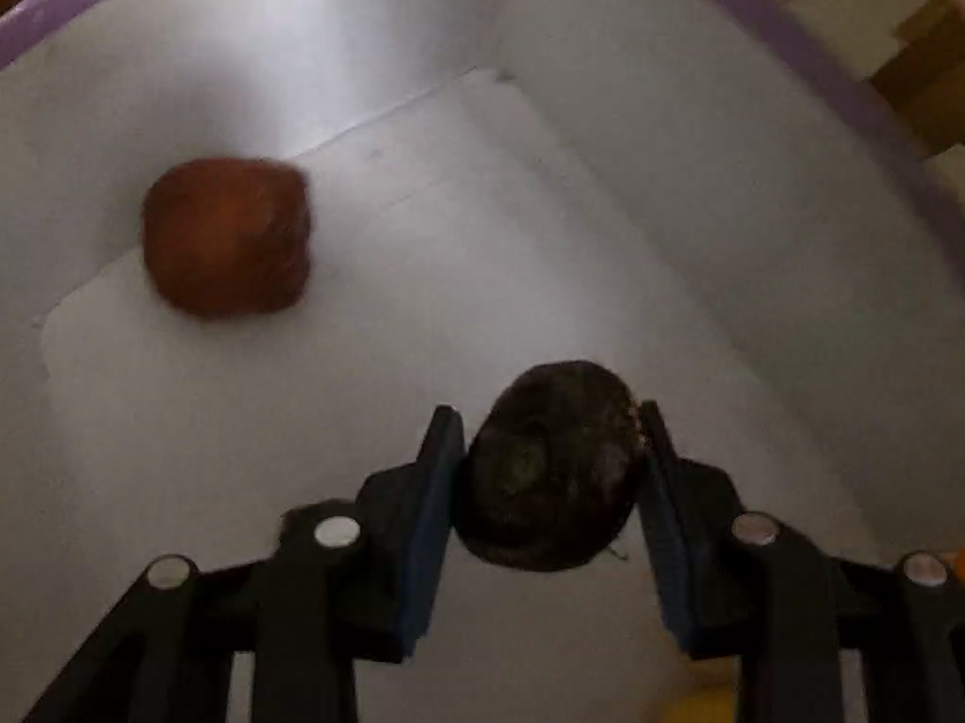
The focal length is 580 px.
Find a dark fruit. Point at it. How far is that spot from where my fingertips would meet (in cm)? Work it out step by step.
Where the fingertips would meet: pixel (548, 431), depth ≈ 13.1 cm
Dark fruit: pixel (548, 482), depth ≈ 9.7 cm
Forward = object depth - fingertip depth = 9.7 - 13.1 = -3.4 cm
Right of the fingertips ≈ 0.0 cm
Down from the fingertips ≈ 0.0 cm
Straight-line distance = √(forward² + right² + down²) = √((-3.4)² + 0.0² + 0.0²) = 3.4 cm
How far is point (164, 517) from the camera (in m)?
0.152
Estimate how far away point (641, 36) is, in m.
0.179
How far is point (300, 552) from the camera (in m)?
0.070
